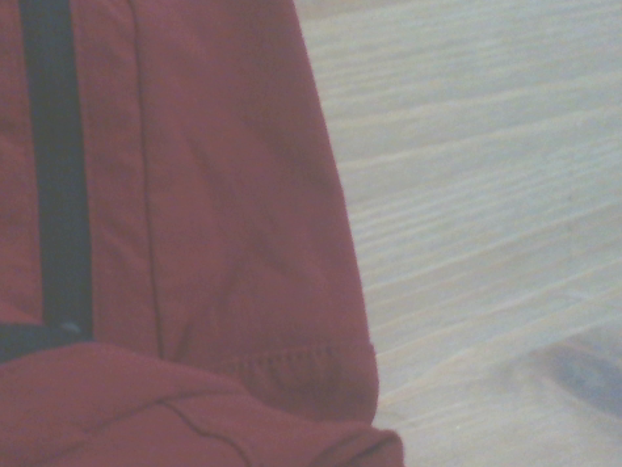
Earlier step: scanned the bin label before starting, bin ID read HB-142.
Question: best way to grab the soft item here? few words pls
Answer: Pinch a raised fold and lift slowly

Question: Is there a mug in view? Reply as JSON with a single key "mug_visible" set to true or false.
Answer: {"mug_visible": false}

Question: If you measured straight from pixel 230,171 to the point at 196,197 with a ruler, what would you get? Tell me briefly.
Answer: Approximately 1.1 cm.

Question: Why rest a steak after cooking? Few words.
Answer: So the juices redistribute

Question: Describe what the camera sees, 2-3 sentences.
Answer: A red fabric item with visible stitching and a black strip lies on a light surface with wood grain. Part of it is folded or bunched up at the lower left. The image is a bit hazy, and the right side is mostly bare surface with a dark patch near the lower right.

Question: Can you tell me which is farther away, pixel 596,201 or the point at 196,197? Tell me briefly.
Answer: Pixel 596,201, by depth.

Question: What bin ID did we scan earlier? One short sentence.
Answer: The scanned bin ID was HB-142.

